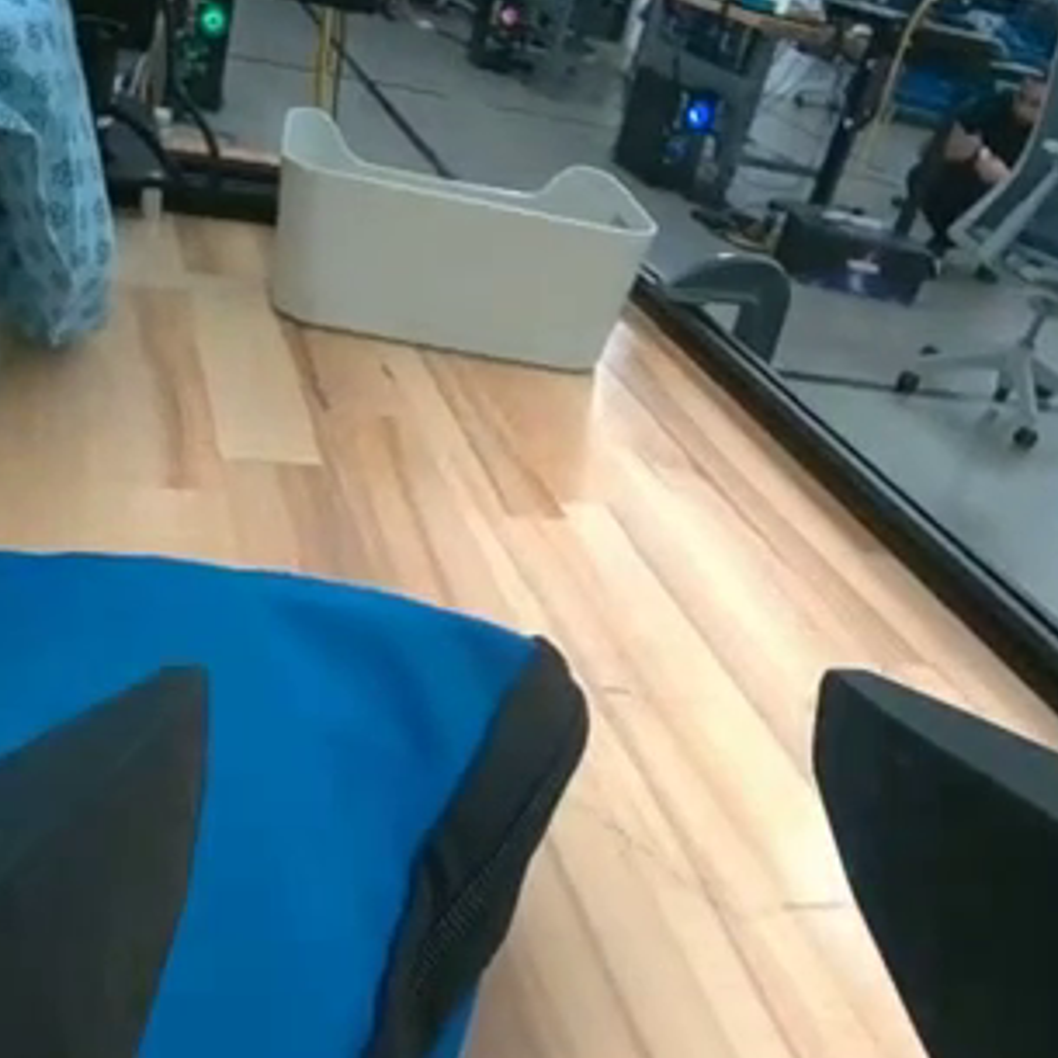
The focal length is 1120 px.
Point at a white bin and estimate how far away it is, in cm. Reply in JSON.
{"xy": [424, 261], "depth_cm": 55.9}
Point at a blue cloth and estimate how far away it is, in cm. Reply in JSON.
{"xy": [355, 678], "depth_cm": 23.2}
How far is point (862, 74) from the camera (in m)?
4.36
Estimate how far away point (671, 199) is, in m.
4.86
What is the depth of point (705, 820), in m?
0.32
